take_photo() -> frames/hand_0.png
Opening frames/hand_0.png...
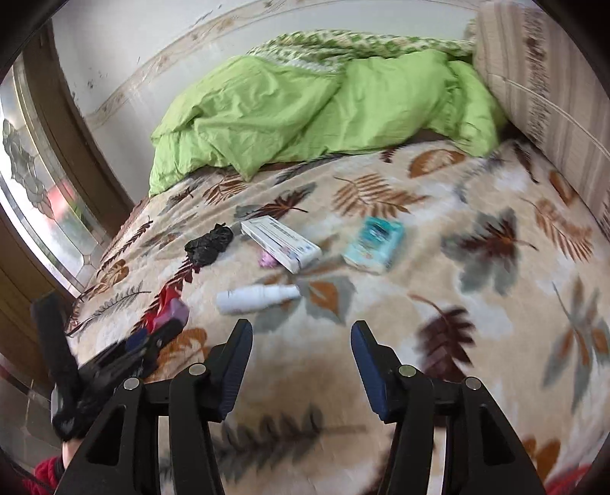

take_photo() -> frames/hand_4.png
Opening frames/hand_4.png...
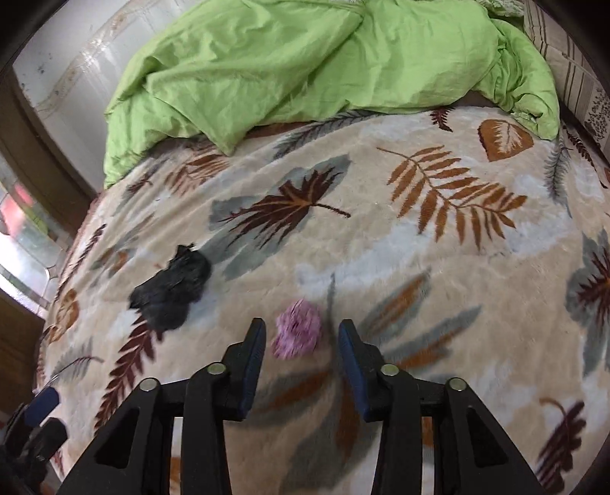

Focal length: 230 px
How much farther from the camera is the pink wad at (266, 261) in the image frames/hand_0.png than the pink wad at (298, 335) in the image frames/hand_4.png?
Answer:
6.7 in
